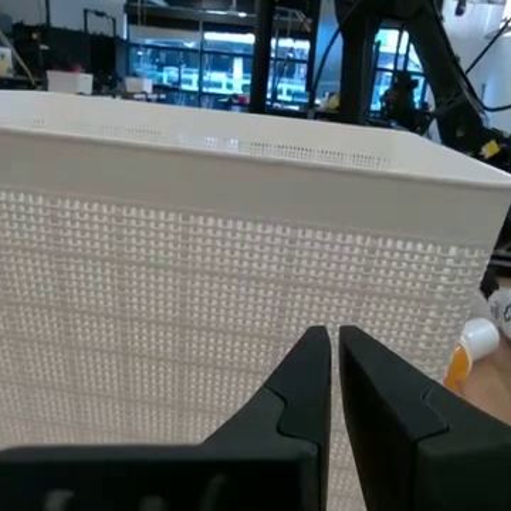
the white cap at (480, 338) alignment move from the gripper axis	Right 18.4 centimetres / down 17.7 centimetres
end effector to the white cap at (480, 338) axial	31.3 centimetres
